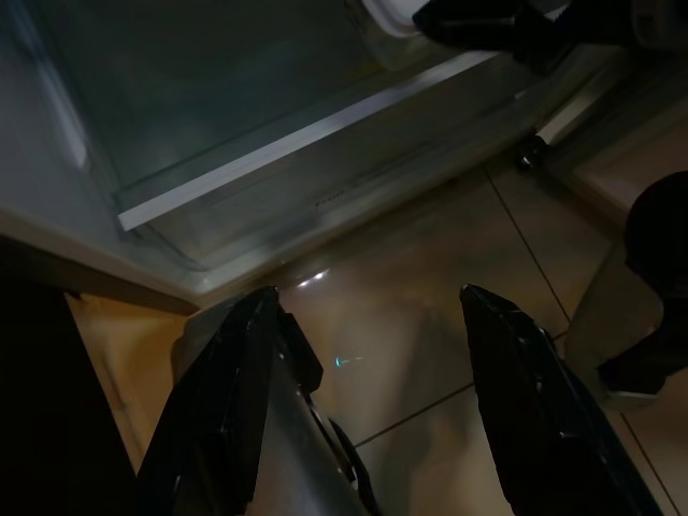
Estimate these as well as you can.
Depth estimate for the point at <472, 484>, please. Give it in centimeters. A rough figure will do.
68 cm
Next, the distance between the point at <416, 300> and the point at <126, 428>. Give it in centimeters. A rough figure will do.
49 cm
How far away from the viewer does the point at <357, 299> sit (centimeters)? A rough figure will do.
71 cm
